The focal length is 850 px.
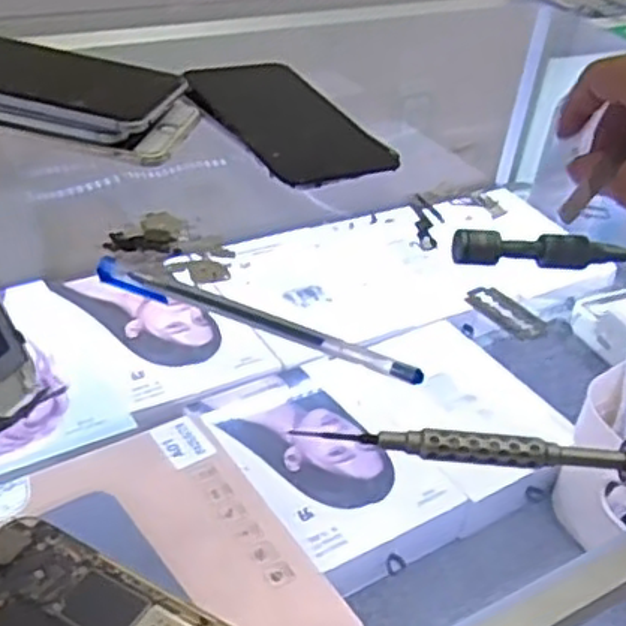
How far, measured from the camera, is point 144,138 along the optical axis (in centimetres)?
48.5

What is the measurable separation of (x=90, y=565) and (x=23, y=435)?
1.195 ft

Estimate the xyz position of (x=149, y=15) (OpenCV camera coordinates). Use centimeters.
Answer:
(-41.5, -75.0, 220.4)

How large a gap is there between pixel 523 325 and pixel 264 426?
293 millimetres

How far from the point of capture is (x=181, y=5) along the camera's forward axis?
7.253ft

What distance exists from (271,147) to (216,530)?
23.2cm

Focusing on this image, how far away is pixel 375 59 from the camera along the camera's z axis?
2206mm

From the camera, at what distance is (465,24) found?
2.044 m

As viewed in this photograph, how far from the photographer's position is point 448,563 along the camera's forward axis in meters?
0.600

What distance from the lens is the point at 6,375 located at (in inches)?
10.21

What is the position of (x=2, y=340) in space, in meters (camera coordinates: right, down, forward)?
(-0.094, 0.008, 0.257)

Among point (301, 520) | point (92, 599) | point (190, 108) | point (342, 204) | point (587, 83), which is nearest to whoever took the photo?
point (92, 599)

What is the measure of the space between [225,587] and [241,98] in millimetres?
292

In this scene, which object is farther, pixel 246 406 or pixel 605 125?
pixel 246 406

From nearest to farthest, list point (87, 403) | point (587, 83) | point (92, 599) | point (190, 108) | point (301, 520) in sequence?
point (92, 599), point (587, 83), point (190, 108), point (301, 520), point (87, 403)

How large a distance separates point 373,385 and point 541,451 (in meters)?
0.379

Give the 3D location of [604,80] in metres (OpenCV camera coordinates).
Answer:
(0.121, -0.096, 0.358)

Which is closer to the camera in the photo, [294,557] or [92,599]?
[92,599]

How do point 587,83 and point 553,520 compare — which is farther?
point 553,520

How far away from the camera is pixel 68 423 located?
608 mm

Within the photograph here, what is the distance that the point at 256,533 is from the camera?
51.6 centimetres

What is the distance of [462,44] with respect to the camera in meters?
2.074

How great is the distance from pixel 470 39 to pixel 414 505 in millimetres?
1694
